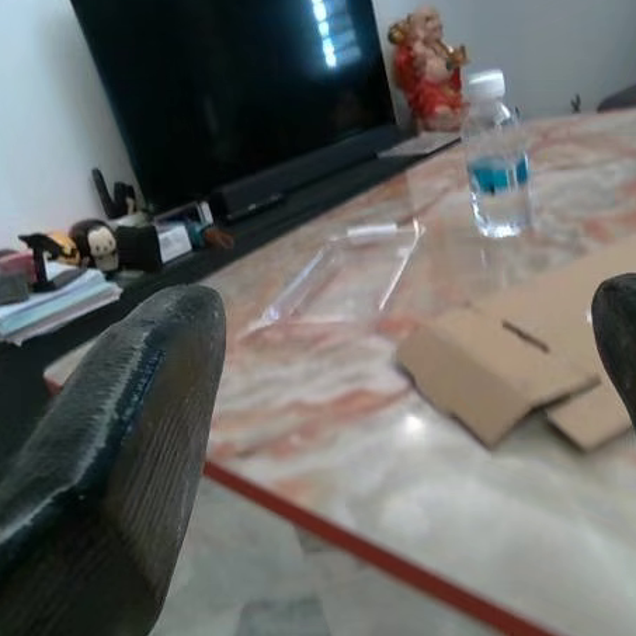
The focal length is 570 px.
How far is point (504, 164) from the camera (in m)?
0.463
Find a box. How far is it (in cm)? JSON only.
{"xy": [511, 354], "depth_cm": 30.1}
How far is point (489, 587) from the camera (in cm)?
19.9
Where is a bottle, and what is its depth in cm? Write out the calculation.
Pixel: (493, 136)
Opposite edges: (485, 71), (508, 235)
Size in the image = sqrt((508 - 485)**2 + (235 - 71)**2) = 166 px
Real size ~ 13.6 cm
Depth = focal length * real size / size in the image = 570 * 13.6 / 166 = 46.7 cm
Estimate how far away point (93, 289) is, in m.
1.071
